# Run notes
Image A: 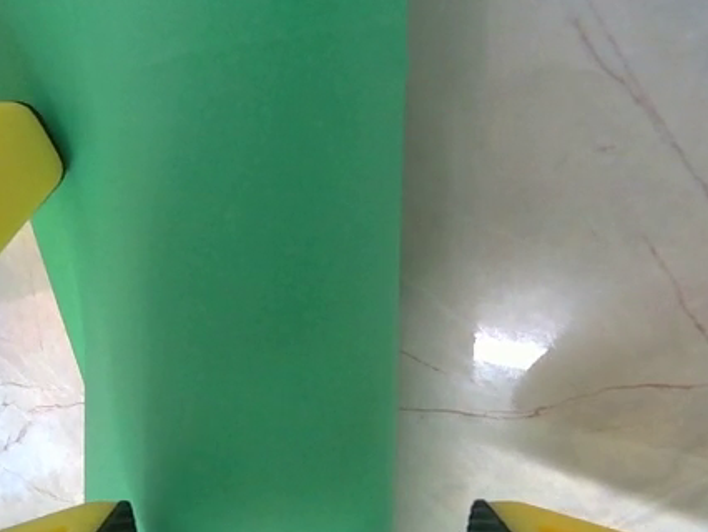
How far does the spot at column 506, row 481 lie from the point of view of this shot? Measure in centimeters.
about 10.7 centimeters
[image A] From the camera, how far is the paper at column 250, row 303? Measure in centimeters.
about 9.1 centimeters
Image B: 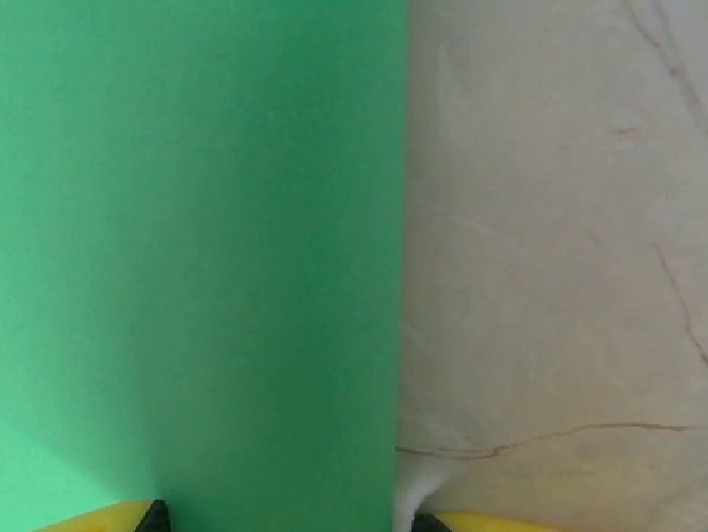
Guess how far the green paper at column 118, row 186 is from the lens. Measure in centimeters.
about 7.8 centimeters
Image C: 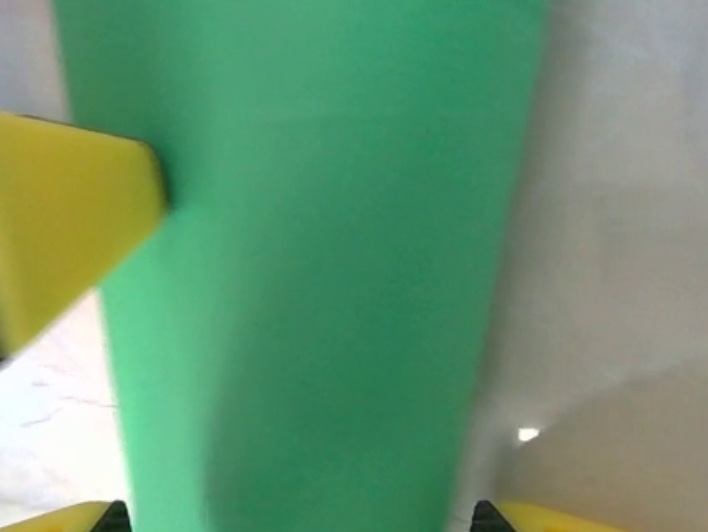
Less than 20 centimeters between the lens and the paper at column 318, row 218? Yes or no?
yes
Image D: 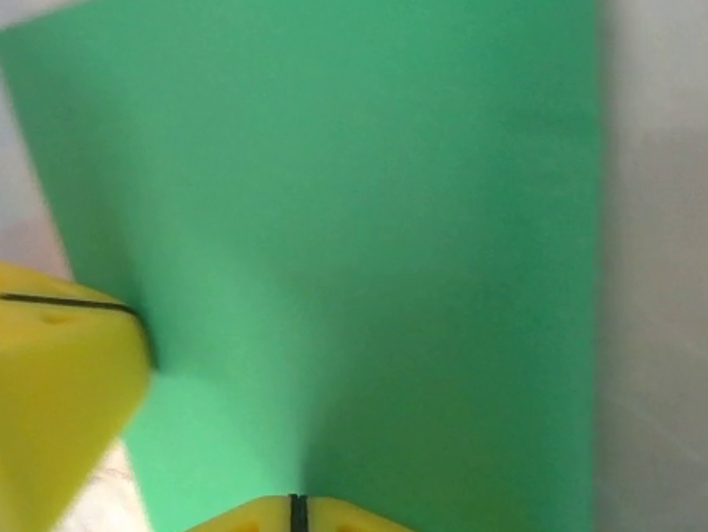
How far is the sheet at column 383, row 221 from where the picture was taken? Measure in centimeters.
about 7.6 centimeters
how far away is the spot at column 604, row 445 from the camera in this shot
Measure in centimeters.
about 7.1 centimeters
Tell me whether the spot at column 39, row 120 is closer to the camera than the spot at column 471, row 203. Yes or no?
no
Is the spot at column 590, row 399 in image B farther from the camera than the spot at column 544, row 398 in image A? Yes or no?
no
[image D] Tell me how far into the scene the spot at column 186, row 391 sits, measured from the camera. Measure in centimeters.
about 11.0 centimeters
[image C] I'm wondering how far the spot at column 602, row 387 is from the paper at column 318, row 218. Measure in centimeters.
about 4.6 centimeters
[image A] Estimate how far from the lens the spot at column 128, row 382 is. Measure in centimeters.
about 10.3 centimeters
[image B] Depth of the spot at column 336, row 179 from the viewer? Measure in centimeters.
about 7.1 centimeters
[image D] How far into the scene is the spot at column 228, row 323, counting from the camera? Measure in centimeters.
about 9.7 centimeters
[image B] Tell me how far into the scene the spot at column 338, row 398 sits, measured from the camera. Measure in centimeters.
about 8.1 centimeters
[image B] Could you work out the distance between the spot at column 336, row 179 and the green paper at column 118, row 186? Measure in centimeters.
about 2.8 centimeters
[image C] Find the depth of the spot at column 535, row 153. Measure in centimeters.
about 8.2 centimeters
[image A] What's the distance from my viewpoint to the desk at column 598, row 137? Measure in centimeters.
about 8.1 centimeters
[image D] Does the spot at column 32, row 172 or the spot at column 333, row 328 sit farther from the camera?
the spot at column 32, row 172
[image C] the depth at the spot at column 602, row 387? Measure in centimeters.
about 8.5 centimeters
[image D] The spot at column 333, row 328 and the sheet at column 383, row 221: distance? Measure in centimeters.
about 1.8 centimeters
